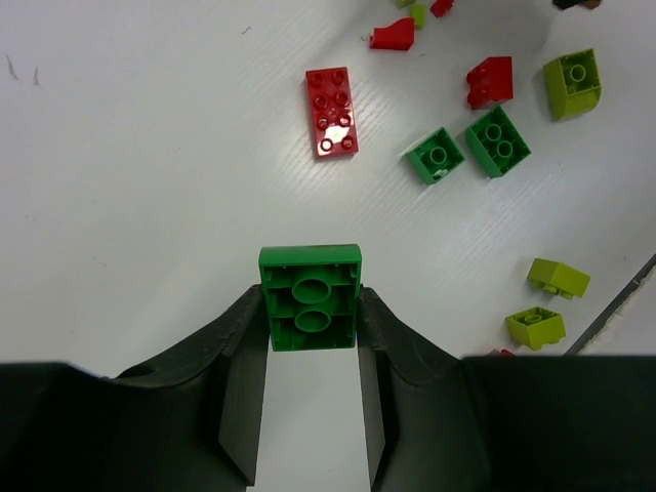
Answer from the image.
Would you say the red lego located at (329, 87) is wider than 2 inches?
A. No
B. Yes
A. No
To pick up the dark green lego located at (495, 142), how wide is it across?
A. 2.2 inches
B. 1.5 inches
B. 1.5 inches
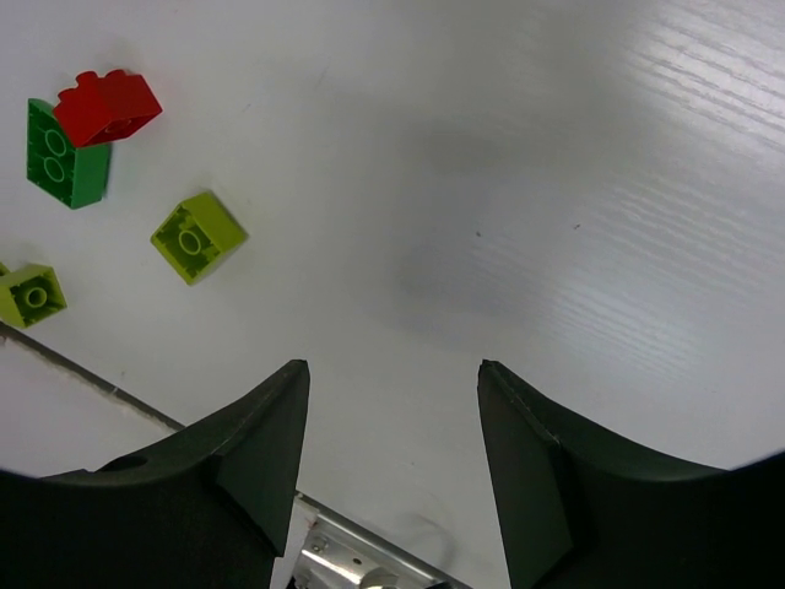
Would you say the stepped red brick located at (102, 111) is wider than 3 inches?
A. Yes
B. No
B. No
